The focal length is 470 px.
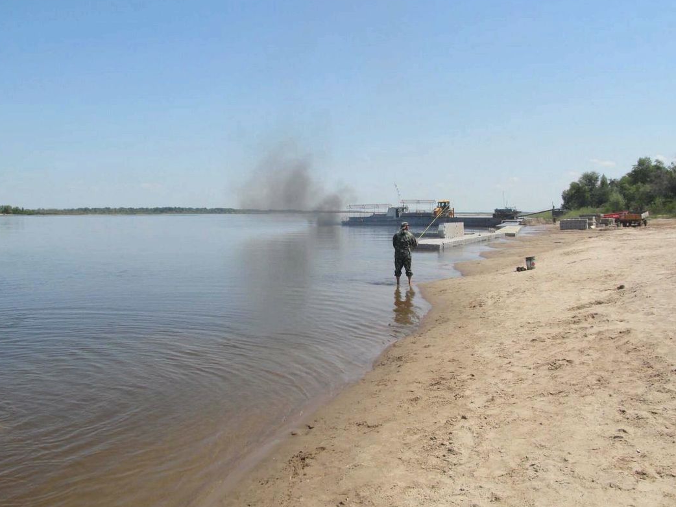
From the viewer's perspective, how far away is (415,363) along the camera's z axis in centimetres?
853

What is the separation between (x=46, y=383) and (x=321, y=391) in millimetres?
5004

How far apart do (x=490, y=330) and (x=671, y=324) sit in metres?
3.44

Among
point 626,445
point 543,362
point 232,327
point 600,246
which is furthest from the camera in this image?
point 600,246

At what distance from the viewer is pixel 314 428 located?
20.9ft

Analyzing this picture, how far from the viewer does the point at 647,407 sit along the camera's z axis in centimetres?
485

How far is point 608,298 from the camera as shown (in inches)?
355

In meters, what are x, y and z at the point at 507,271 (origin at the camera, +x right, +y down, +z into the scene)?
(6.59, 0.72, 18.10)

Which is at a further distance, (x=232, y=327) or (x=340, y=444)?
(x=232, y=327)

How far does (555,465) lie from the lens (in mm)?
4209

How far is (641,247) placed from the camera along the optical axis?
1504 centimetres

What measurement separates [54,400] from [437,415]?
20.2ft

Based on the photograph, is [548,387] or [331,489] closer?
[331,489]

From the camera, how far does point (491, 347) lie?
27.3ft

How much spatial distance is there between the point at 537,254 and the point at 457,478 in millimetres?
22796

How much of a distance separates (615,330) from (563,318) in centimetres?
154

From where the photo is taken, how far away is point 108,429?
22.0 ft

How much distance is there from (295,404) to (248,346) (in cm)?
363

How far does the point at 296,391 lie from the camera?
792cm

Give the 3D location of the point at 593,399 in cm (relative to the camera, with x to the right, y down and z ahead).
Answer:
(292, 166, 532)

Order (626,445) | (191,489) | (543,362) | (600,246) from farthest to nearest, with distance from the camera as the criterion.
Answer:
(600,246)
(543,362)
(191,489)
(626,445)

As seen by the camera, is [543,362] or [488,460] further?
[543,362]

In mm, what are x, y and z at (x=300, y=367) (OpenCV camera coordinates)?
(-714, 2200, 9147)
